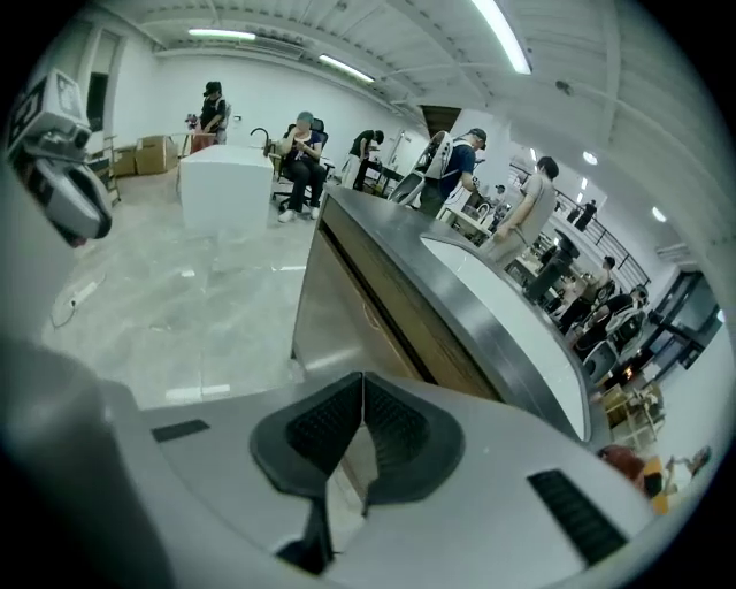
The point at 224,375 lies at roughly 0.583 m from the camera.
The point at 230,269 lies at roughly 0.988 m from the camera.
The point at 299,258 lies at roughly 1.361 m from the camera.
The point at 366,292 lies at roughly 0.257 m from the camera.
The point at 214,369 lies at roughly 0.576 m from the camera.
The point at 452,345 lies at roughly 0.145 m from the camera.
